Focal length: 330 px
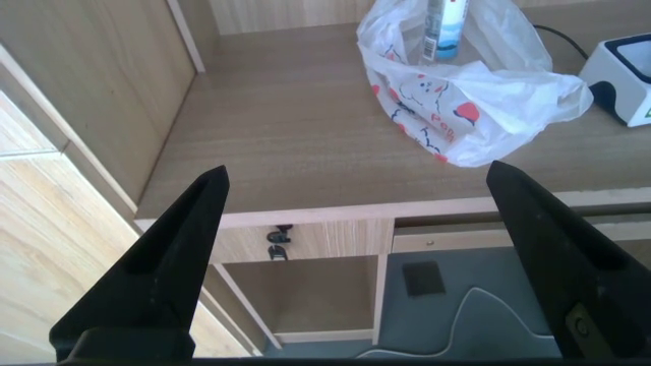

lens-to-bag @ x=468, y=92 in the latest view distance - 14.0 inches
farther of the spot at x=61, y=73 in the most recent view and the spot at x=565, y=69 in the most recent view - the spot at x=565, y=69 in the most recent view
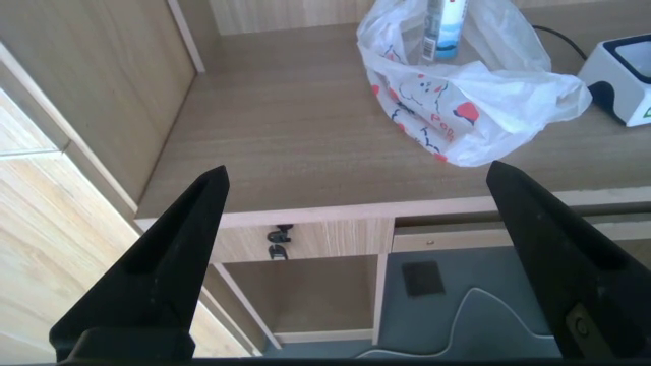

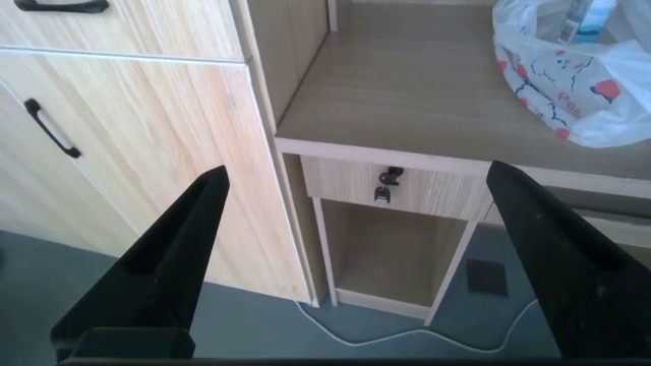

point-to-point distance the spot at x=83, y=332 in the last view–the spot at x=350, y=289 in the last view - 35.2 inches
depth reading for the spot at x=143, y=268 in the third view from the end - 3.2 inches
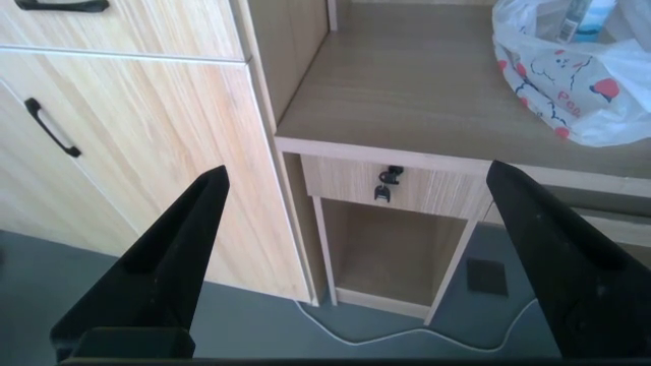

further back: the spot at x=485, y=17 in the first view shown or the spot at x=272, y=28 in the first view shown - the spot at x=272, y=28 in the first view shown
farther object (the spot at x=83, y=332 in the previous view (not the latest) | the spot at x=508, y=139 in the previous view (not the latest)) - the spot at x=508, y=139 in the previous view (not the latest)
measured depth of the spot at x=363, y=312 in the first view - 34.3 inches
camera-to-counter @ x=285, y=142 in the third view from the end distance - 18.2 inches
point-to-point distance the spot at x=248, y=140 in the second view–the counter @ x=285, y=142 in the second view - 2.1 inches
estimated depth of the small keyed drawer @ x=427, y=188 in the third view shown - 19.5 inches
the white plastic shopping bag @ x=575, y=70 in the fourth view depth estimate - 15.9 inches
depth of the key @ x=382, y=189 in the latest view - 19.6 inches
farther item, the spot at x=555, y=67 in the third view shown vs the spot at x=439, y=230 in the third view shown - the spot at x=439, y=230 in the third view shown
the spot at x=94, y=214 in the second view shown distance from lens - 15.5 inches
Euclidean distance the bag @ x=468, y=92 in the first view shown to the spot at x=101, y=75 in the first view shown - 15.8 inches
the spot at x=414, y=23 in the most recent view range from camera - 25.7 inches
